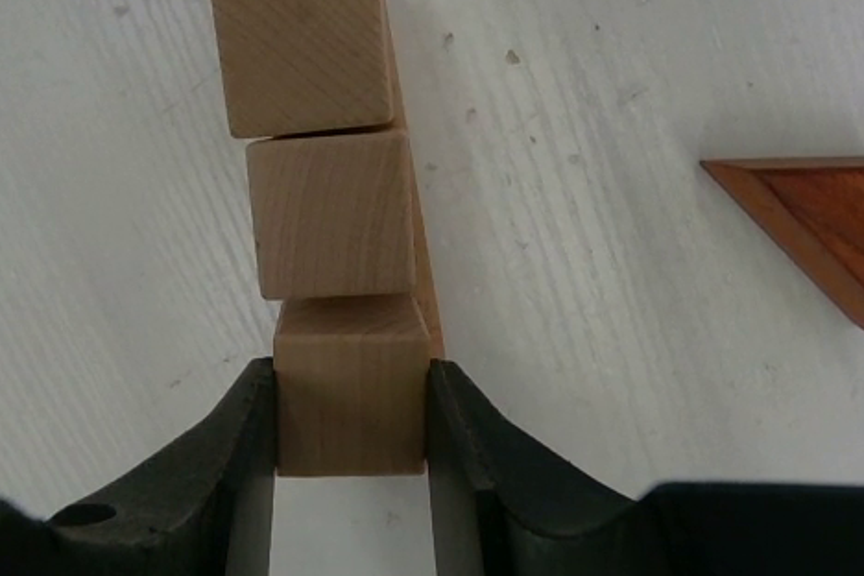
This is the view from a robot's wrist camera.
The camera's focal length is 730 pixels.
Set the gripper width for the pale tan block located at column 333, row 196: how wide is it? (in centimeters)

2.9cm

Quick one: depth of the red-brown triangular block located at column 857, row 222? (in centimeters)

14.3cm

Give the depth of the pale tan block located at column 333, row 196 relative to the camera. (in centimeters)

13.2cm

